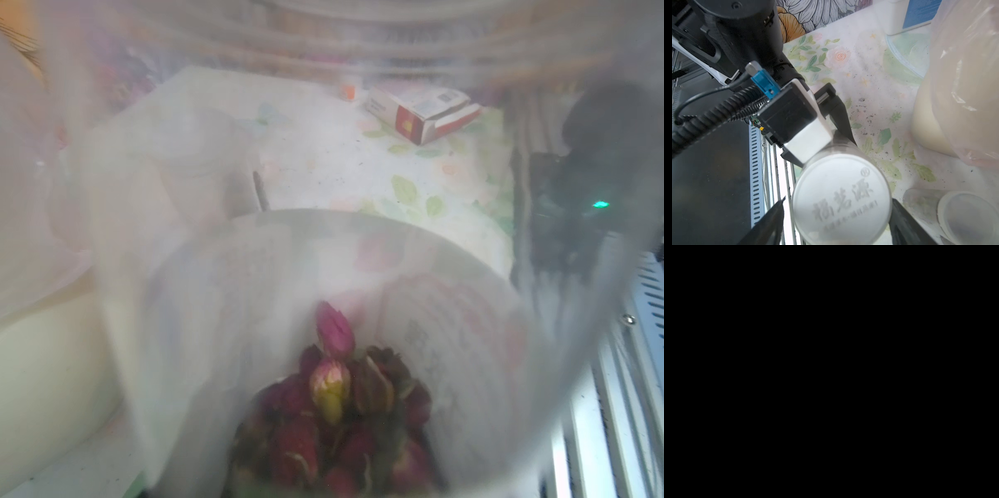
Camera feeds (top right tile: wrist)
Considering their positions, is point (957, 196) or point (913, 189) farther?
point (913, 189)

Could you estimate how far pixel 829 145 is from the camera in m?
0.096

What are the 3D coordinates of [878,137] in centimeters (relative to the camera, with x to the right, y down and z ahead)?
(11.4, 3.9, 36.1)

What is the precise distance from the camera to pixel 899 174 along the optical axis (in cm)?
32.1

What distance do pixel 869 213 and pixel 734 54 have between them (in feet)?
0.562

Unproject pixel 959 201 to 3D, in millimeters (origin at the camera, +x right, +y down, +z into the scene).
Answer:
(136, 81, 147)

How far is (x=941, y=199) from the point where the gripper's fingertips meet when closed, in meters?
0.140

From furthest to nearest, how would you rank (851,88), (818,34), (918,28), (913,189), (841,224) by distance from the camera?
(818,34)
(918,28)
(851,88)
(913,189)
(841,224)

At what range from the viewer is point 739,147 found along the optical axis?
443 mm

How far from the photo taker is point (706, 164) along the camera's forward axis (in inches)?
17.50

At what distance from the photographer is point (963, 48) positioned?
130mm

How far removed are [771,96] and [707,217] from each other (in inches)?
20.19

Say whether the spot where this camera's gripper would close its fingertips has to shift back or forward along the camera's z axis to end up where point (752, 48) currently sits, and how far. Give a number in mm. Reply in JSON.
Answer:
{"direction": "forward", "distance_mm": 38}

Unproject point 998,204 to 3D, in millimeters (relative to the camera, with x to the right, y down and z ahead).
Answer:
(324, 152, 268)

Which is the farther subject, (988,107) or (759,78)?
(988,107)

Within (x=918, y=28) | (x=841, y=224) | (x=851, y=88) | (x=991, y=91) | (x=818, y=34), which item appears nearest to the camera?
(x=841, y=224)

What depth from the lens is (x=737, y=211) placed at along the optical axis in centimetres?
36.9

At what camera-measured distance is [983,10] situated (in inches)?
4.67

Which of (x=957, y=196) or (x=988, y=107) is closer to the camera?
(x=988, y=107)

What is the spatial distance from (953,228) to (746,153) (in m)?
0.497

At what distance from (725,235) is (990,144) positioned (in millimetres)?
565

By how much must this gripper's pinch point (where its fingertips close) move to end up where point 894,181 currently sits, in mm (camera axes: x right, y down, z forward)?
(138, 75, 224)

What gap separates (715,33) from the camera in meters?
0.116

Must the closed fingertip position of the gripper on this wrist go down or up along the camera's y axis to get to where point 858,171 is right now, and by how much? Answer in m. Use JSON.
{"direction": "up", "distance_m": 0.027}

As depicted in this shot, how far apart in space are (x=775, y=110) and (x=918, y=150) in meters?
0.351

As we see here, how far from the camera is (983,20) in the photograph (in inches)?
4.59

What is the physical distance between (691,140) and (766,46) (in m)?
0.101
